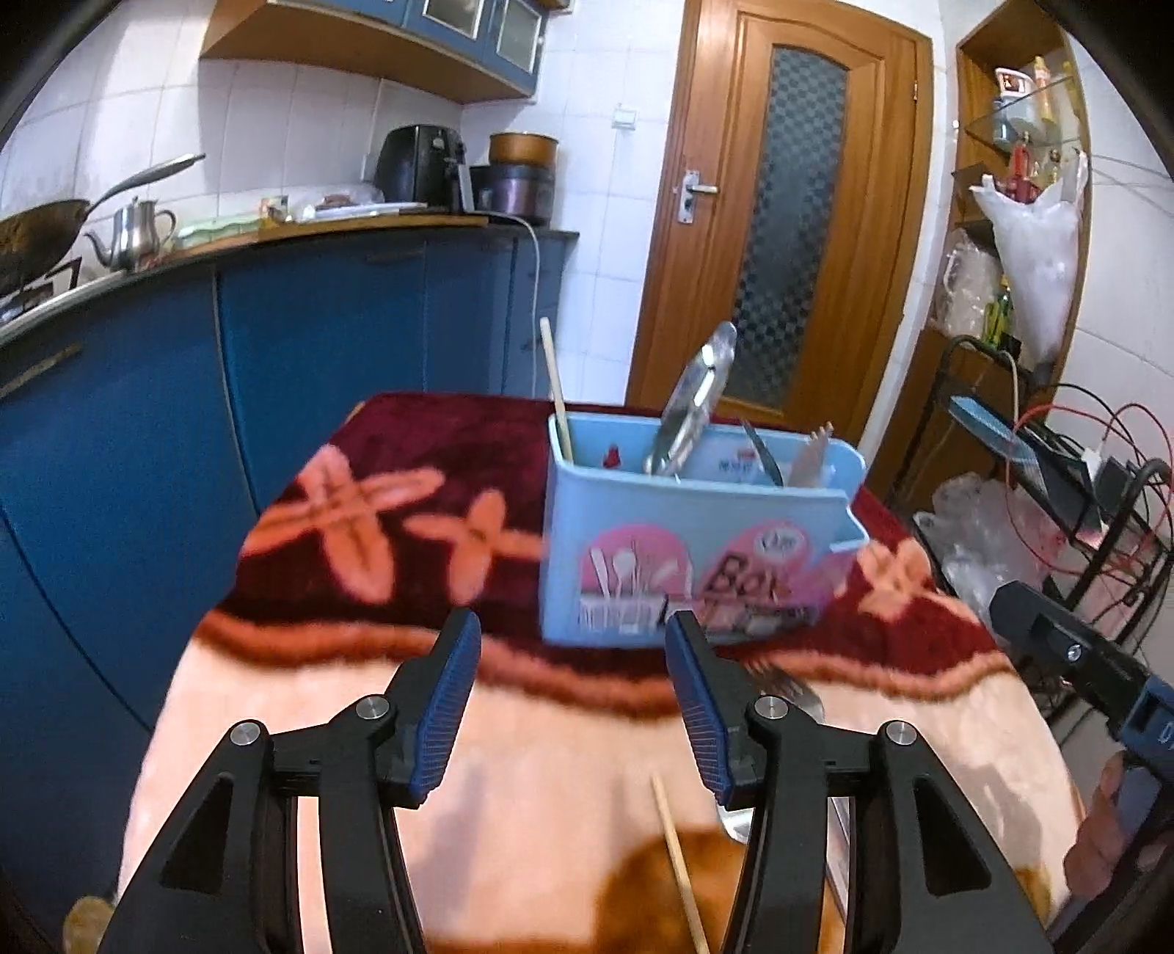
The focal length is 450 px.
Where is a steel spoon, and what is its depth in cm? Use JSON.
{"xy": [694, 401], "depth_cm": 22.4}
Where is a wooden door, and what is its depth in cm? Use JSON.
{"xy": [793, 213], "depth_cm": 106.5}
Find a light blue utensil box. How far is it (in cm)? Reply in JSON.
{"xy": [698, 544], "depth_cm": 20.2}
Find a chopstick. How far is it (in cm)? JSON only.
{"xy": [679, 867], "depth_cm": 13.6}
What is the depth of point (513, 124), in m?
1.197
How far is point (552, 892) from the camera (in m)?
0.126
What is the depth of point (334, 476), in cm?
32.8
